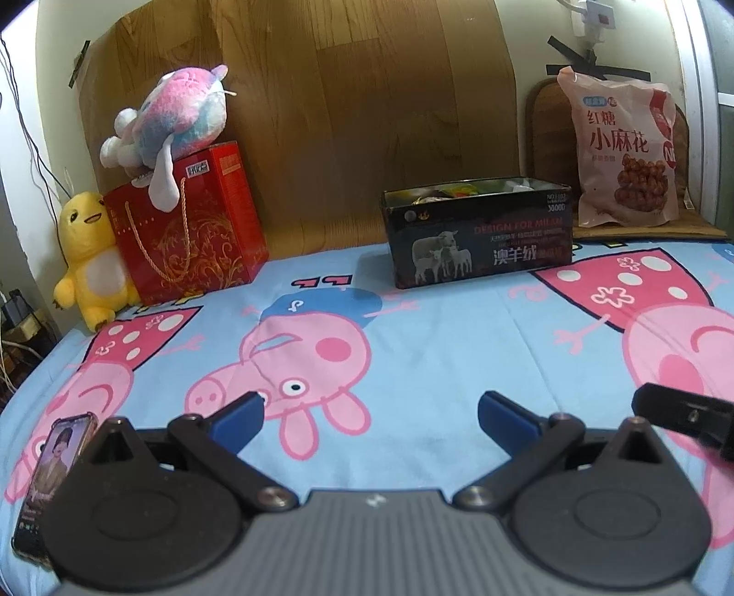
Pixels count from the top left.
From the viewpoint of this shot, is the spot at (205, 282) under 1100 millimetres away? Reply YES or NO. YES
Tell me if the spot at (171, 343) is nearer to the camera than 200 millimetres. Reply YES or NO. NO
How far apart, point to point, are the spot at (329, 459) and the spot at (154, 546), in mm? No need to be exact. Best guess: 151 millimetres.
Does the camera see the spot at (597, 260) from a shorter distance than the spot at (154, 546)? Reply YES or NO. NO
In this image, which is closer: the spot at (309, 302) or the spot at (276, 443)? That's the spot at (276, 443).
please estimate depth for the spot at (329, 459)
(in mm) No need to be exact. Its depth is about 182 millimetres.
